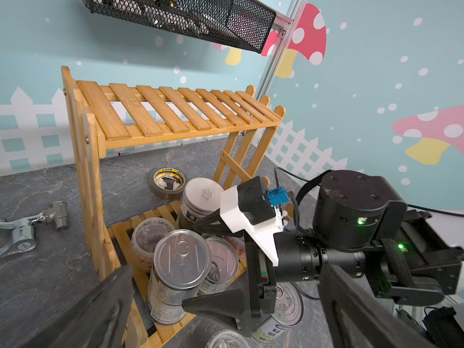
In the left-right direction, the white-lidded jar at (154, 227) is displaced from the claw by 12 centimeters left.
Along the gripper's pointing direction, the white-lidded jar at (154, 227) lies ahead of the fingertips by 19 centimeters.
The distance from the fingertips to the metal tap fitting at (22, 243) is 38 centimeters.
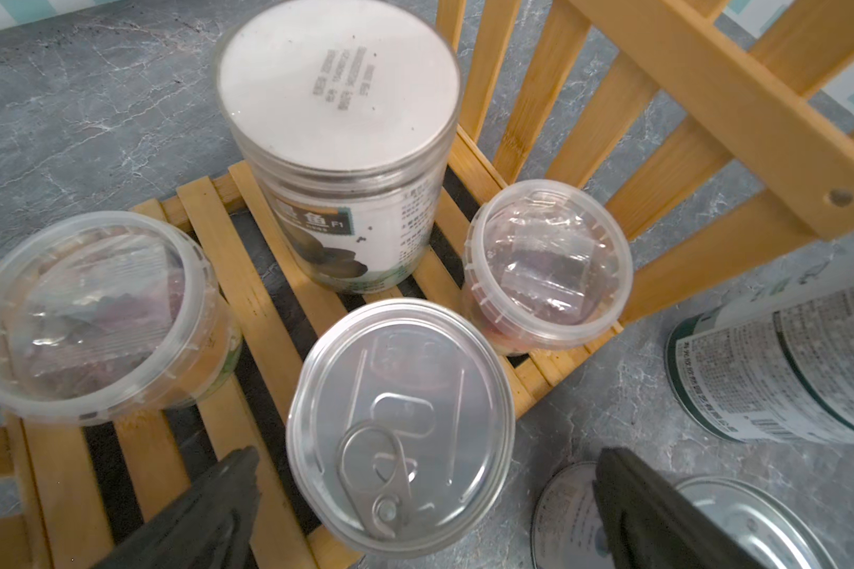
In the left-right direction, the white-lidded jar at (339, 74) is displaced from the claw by 3 centimeters left.
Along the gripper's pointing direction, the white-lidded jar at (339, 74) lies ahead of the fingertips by 8 centimeters.
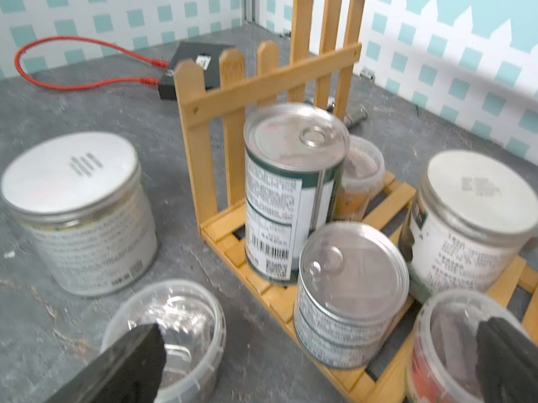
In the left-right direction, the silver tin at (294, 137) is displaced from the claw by 2 centimeters left.
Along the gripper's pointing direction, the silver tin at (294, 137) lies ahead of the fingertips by 16 centimeters.
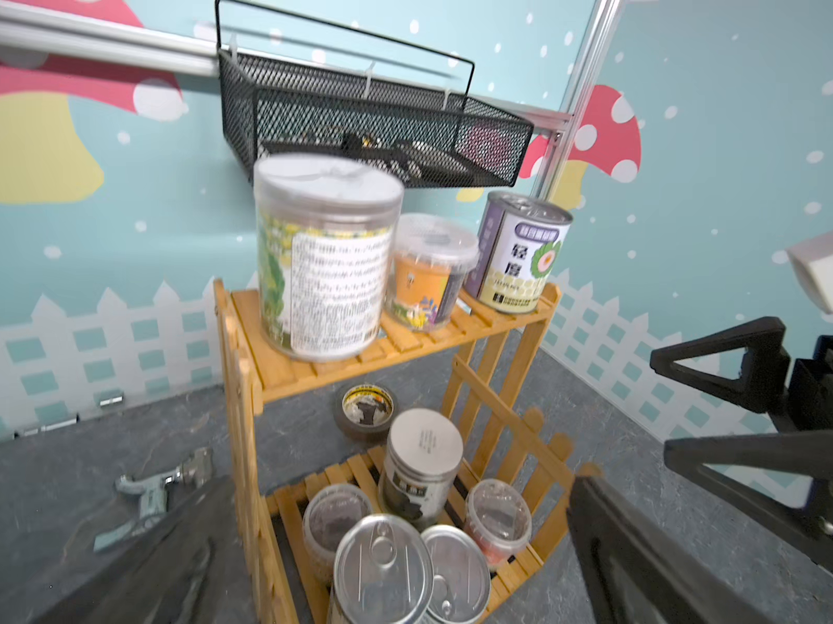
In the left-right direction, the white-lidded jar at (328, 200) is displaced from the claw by 3 centimeters left.
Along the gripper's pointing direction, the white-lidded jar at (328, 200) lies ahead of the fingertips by 11 centimeters.
